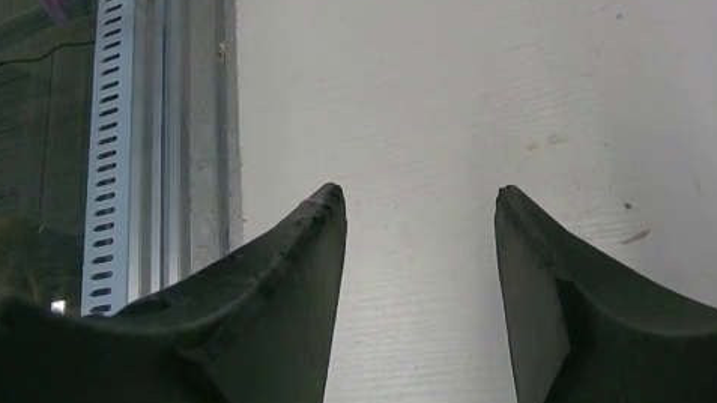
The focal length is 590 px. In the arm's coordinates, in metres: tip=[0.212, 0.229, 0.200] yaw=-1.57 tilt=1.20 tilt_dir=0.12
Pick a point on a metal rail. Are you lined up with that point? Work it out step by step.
Metal rail: at (161, 65)
Going straight down, the gripper lands at: (519, 259)
Gap right in the picture: about -0.257 m
Gap up in the picture: about 0.145 m
Picture right, in the arm's axes = (cos(yaw), sin(yaw)) = (cos(-1.57), sin(-1.57)) = (0.001, -1.000)
Picture up, in the arm's axes = (-sin(yaw), cos(yaw)) = (1.000, 0.001)
Move = gap right * picture right + gap up * picture up = -0.257 * (0.001, -1.000) + 0.145 * (1.000, 0.001) = (0.145, 0.257) m
Goal = tip + move = (0.212, 0.229) + (0.145, 0.257) = (0.357, 0.486) m
Length of the move = sqrt(0.145^2 + 0.257^2) = 0.295 m
Lined up (within 0.02 m)? 0.295 >= 0.02, so no
